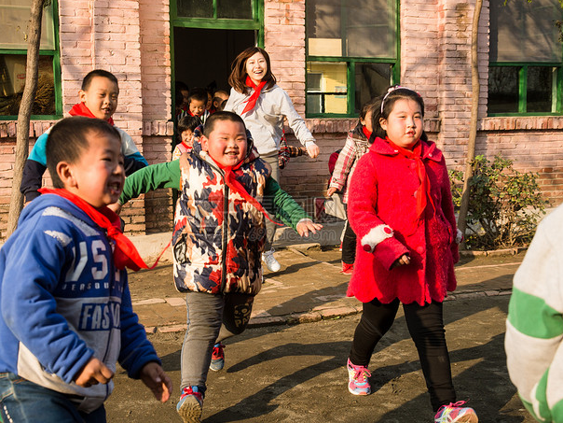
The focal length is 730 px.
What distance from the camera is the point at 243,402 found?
169 inches

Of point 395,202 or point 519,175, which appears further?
point 519,175

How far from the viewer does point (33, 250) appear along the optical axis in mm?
2196

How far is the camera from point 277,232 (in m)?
9.32

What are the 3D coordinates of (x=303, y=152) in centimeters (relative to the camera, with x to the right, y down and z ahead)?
(27, -72, 899)

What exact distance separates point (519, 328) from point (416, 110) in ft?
7.25

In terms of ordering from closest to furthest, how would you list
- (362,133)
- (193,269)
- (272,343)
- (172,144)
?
(193,269) < (272,343) < (362,133) < (172,144)

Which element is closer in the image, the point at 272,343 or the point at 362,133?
the point at 272,343

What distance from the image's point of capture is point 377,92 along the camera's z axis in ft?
34.0

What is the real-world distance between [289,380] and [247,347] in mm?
761

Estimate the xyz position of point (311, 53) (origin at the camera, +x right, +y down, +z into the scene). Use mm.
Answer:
(406, -2115, 9794)

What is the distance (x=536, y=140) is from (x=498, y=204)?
2318 mm

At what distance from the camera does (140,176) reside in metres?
4.24

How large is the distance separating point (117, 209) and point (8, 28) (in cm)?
616

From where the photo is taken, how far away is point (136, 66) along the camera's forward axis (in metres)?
8.56

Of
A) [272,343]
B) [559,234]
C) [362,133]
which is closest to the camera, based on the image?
[559,234]

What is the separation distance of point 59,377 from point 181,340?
336 centimetres

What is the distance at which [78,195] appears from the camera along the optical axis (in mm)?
2406

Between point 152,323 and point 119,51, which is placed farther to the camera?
point 119,51

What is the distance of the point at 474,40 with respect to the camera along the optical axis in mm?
8977

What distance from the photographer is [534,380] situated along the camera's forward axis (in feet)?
6.46

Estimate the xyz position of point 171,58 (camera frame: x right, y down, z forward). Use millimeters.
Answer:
(-1365, -1888, 8971)

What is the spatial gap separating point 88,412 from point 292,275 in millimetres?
5418
